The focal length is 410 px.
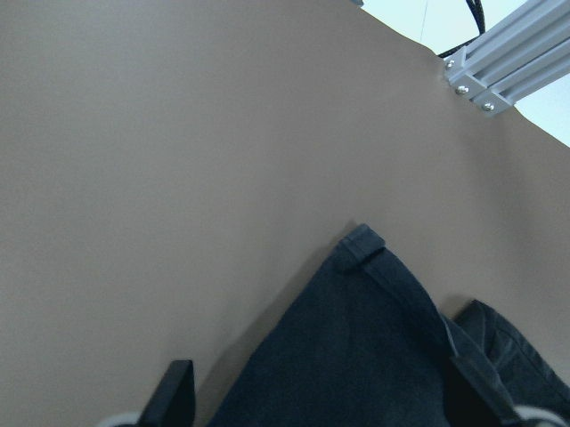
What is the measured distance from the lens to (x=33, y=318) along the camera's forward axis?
18.4 cm

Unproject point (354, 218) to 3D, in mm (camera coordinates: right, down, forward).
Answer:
(46, 2, 280)

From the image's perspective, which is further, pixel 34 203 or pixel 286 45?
pixel 286 45

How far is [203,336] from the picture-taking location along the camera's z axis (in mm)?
212

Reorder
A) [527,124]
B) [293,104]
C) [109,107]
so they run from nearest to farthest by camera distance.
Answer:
[109,107] → [293,104] → [527,124]

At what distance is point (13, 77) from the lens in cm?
21.5

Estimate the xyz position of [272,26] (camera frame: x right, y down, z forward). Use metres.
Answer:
(-0.010, -0.137, 0.300)

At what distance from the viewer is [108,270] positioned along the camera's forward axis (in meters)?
0.203

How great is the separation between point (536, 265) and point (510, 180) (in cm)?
7.7

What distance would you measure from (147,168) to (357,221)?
13.8 centimetres

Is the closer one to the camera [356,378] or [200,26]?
[356,378]

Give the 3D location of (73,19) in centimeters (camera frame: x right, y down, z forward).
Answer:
(-12.3, -11.4, 24.0)

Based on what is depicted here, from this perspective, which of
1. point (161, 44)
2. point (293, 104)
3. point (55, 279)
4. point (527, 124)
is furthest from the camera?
point (527, 124)

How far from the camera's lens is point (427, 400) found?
0.258 metres

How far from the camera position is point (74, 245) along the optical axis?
0.201 meters

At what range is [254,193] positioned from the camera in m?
0.253

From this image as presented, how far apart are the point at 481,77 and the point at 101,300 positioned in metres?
0.339

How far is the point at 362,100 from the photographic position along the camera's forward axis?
12.54 inches

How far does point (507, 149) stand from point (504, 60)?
0.266ft

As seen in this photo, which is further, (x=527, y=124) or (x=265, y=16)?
(x=527, y=124)

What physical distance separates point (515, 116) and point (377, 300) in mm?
253

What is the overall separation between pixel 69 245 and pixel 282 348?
0.400 feet

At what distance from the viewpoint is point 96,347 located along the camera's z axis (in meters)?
0.191
